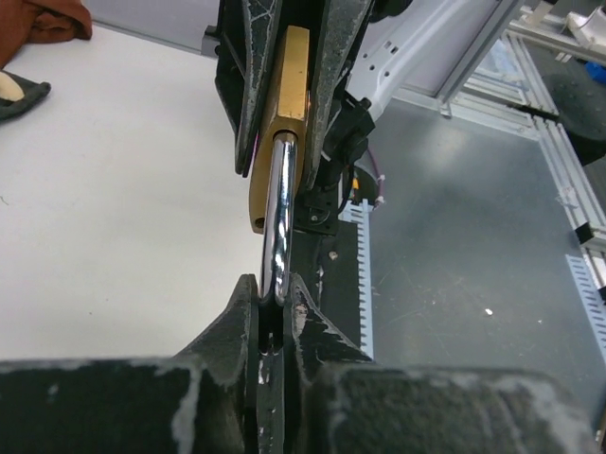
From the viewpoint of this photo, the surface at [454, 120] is 80 cm away.
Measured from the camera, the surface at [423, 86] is 81 cm away.
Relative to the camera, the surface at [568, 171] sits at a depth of 81 cm.
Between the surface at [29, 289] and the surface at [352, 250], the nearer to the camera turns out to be the surface at [29, 289].
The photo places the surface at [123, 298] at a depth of 42 cm.
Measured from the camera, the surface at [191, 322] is 43 cm away.
